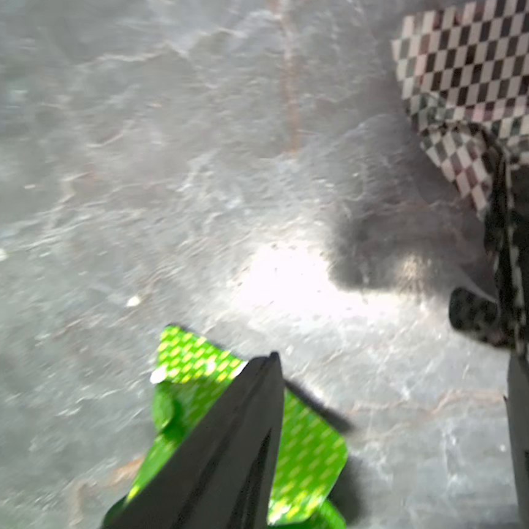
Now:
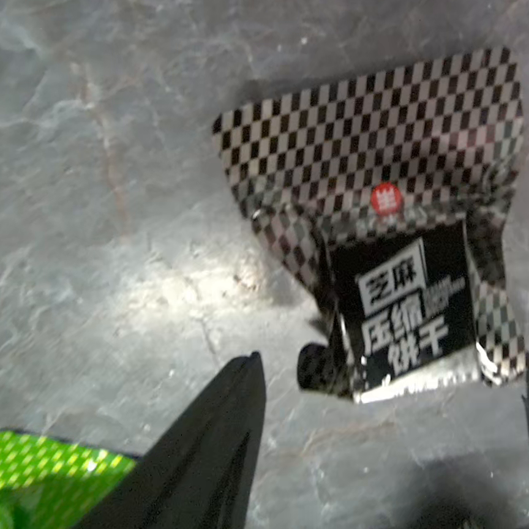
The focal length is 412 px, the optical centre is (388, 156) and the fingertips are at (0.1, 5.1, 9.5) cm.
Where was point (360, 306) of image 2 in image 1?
out of view
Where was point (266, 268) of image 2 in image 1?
[423, 197]
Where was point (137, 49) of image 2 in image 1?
out of view
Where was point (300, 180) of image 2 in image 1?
[475, 99]
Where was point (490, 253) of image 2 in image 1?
out of view
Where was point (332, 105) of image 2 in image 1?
[519, 16]
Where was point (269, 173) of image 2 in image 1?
[442, 89]
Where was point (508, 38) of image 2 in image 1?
out of view
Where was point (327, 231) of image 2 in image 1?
[508, 150]
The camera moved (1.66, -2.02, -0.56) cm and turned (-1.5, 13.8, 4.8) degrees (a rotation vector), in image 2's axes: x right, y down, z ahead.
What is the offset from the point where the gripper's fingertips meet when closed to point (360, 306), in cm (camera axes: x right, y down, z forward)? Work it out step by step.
Same point in image 1: out of view, so can't triangulate
Depth ≈ 9.2 cm
Right of the camera ≈ -0.6 cm
Down from the camera ≈ 3.1 cm
From the fingertips = (right, down, depth) − fingertips = (-0.6, 3.1, 9.2) − (0.1, 5.1, 9.5) = (-0.7, -2.0, -0.3) cm
Between the fingers? no
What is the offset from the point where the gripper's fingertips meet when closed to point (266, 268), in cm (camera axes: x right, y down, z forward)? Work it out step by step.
Same point in image 1: (423, 197)
Lens distortion: small
With the camera's turn undone = (423, 197) rotated by (1.5, -13.8, -4.8) degrees = (326, 187)
Shift in y = 187 − 268 = -81 px
Pixels from centre = 187 − 156 = 31 px
Depth = (focal length × move down − pixels from centre × move ahead) ÷ shift = (412 × (-2.02) − 31 × (-0.56)) ÷ (-81) = (-832.24 − (-17.36)) ÷ (-81) = -814.88 ÷ (-81) = 10.1 cm
Right of the camera = (x − centre x) × depth ÷ focal length = (266 − 388) × 10.1 ÷ 412 = -3.0 cm
Down from the camera = (y − centre y) × depth ÷ focal length = (268 − 156) × 10.1 ÷ 412 = 2.7 cm
From the fingertips = (right, down, depth) − fingertips = (-3.0, 2.7, 10.1) − (0.1, 5.1, 9.5) = (-3.1, -2.4, 0.6) cm
Between the fingers? no
